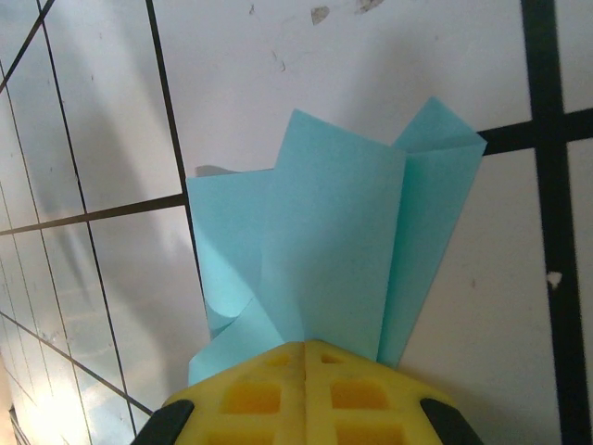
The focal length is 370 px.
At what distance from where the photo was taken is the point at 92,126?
6.36 inches

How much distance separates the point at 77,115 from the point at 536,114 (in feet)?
0.608

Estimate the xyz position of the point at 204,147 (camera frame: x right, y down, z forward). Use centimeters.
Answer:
(-2.7, -2.3, 10.9)

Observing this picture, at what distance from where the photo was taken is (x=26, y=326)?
14.35 inches

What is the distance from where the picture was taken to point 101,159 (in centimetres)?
16.2

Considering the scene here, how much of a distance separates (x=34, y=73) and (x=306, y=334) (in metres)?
0.216

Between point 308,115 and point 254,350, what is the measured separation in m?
0.067

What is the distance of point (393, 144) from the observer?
6.9 centimetres

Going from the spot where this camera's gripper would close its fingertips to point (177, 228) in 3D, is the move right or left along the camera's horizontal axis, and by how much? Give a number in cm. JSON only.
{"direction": "left", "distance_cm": 4.4}

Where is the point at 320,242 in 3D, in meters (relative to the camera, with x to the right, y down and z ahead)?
(0.005, 0.004, 0.081)

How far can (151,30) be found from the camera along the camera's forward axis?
0.116 m

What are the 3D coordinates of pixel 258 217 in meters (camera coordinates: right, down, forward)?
(-0.010, -0.002, 0.094)

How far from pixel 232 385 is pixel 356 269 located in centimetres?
3.4

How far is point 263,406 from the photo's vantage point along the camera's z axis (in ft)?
0.240

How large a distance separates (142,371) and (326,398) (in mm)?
144

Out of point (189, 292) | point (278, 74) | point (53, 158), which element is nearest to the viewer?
point (278, 74)

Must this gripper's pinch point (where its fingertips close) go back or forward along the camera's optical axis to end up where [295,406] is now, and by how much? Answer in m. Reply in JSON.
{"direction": "back", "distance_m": 0.031}

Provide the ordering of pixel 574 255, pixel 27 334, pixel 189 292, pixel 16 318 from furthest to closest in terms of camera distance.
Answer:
pixel 16 318
pixel 27 334
pixel 189 292
pixel 574 255

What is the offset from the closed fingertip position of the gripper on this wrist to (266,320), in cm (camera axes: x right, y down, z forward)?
(-1.0, -0.9, 0.7)

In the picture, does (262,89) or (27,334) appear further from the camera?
(27,334)

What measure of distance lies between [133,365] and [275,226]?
0.139 metres

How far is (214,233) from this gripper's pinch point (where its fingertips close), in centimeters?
4.4

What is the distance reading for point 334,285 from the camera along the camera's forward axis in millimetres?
81

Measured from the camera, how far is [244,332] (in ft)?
0.352

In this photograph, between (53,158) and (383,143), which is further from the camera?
(53,158)

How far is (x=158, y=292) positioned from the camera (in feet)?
0.483

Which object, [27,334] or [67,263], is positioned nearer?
[67,263]
